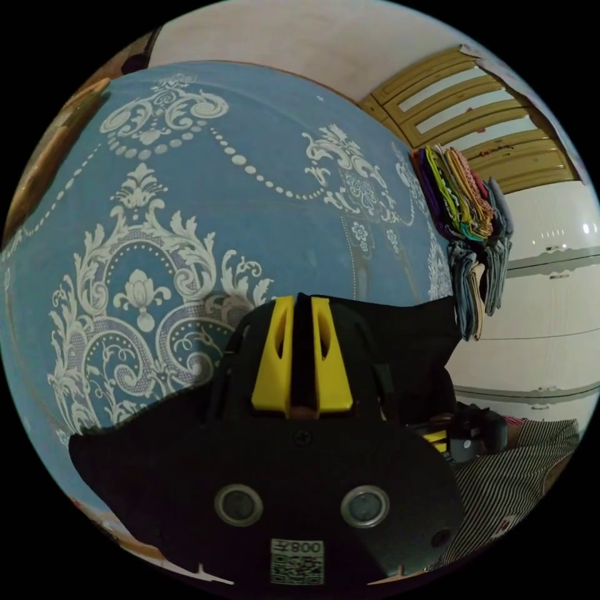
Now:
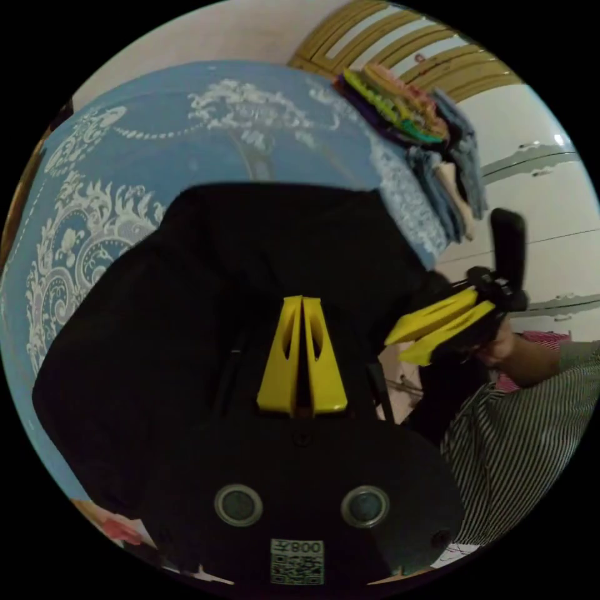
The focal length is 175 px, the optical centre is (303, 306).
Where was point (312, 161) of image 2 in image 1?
[394, 272]
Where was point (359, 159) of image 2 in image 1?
[421, 264]
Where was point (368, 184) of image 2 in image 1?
[423, 296]
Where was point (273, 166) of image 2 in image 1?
[370, 278]
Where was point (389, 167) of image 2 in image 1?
[437, 268]
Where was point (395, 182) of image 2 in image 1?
[437, 285]
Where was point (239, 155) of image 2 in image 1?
[349, 258]
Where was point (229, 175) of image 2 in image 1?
[341, 283]
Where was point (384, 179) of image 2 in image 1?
[432, 285]
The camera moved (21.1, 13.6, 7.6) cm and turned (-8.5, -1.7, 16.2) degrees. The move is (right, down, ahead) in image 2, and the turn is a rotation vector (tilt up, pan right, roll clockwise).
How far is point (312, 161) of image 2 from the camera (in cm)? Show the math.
Match in image 1: (394, 272)
Lens distortion: too large to triangulate
Estimated depth ≈ 36.2 cm
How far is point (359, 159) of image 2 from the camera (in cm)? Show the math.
Match in image 1: (421, 264)
Lens distortion: too large to triangulate
Estimated depth ≈ 45.6 cm
